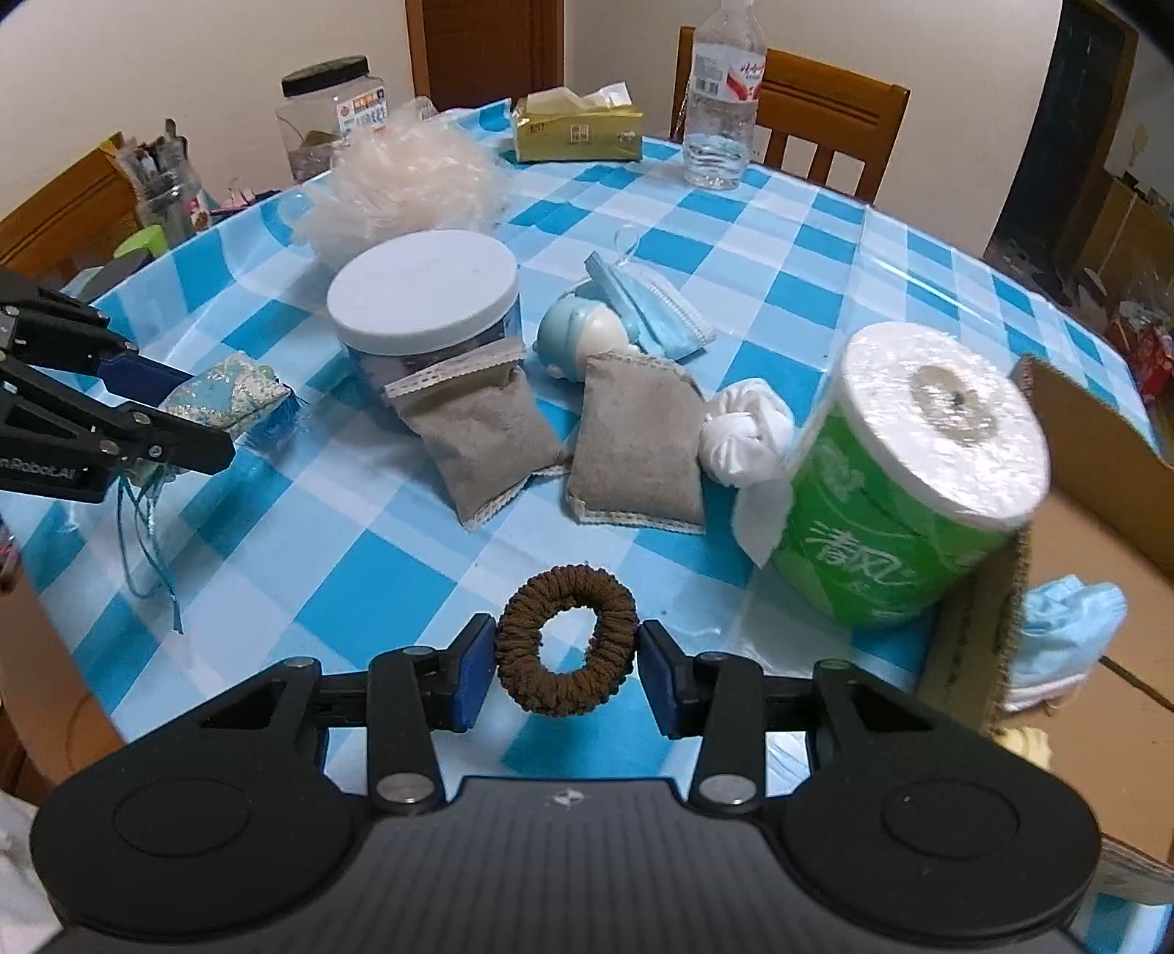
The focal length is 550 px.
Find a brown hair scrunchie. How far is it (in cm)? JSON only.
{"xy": [540, 690], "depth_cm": 13.9}
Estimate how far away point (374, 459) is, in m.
0.268
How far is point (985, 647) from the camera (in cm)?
15.1
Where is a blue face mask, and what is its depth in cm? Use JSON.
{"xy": [662, 323], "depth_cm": 29.9}
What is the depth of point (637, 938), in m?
0.038
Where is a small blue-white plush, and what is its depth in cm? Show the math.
Location: (577, 329)
Endpoints: (538, 358), (616, 314)
Apparent size = sqrt((616 - 538)^2 + (358 - 314)^2) = 90 px
Actual size: about 4.6 cm
Depth = focal length * actual size / apparent size = 550 * 4.6 / 90 = 28.1 cm
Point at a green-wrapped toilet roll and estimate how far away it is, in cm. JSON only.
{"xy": [919, 459], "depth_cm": 14.7}
